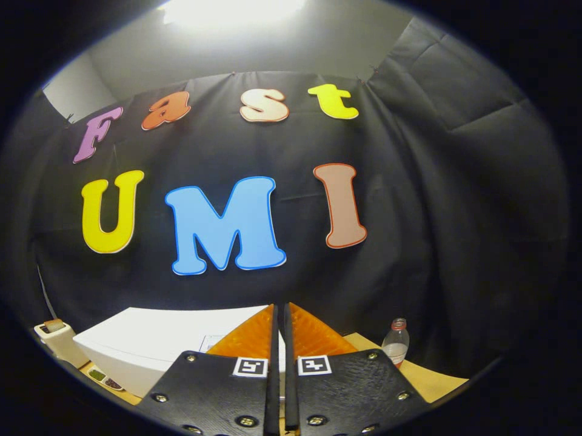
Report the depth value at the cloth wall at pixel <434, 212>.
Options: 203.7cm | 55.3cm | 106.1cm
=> 55.3cm
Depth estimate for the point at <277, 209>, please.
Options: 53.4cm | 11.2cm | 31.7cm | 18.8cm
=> 53.4cm
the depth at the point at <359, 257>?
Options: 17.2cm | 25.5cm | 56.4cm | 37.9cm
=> 56.4cm
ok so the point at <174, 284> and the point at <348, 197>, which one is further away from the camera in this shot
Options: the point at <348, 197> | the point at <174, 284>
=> the point at <348, 197>
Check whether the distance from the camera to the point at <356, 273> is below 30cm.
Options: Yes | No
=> No
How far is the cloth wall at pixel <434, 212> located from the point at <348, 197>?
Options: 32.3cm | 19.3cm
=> 32.3cm
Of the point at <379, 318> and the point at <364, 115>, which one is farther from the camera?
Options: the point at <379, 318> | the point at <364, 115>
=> the point at <364, 115>
